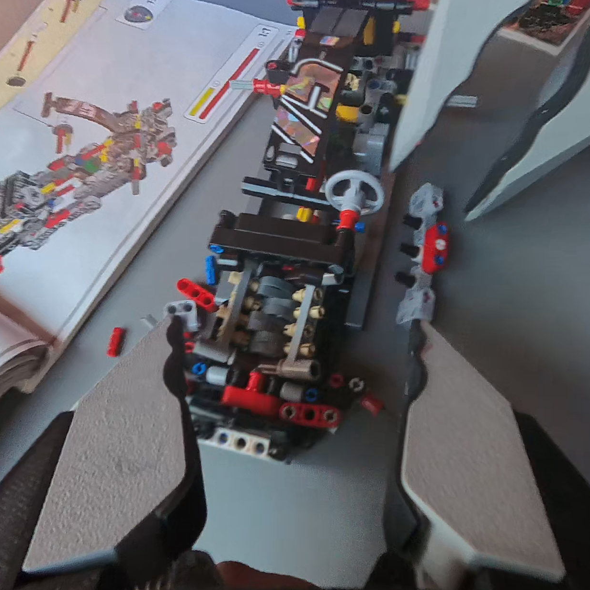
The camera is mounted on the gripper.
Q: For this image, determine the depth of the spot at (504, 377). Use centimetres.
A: 16.4
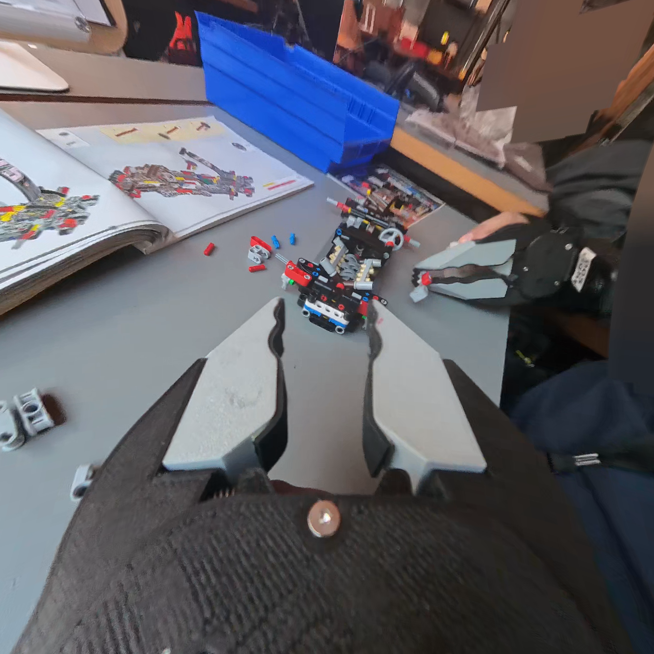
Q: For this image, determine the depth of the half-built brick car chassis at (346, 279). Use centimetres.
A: 24.3
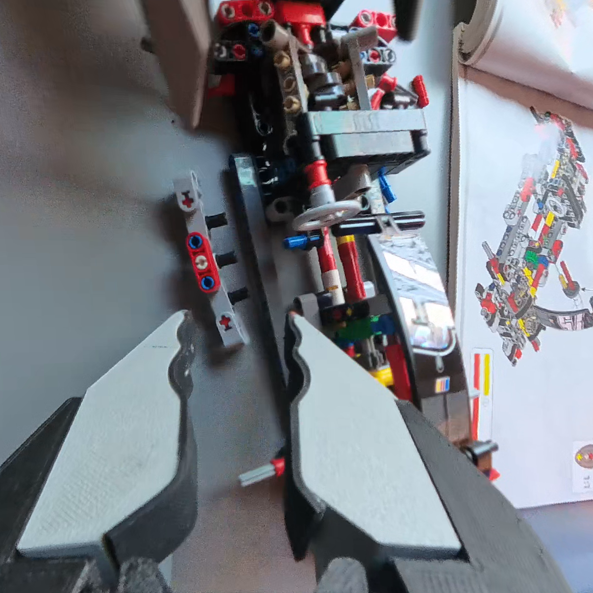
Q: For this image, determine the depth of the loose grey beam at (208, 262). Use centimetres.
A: 15.6
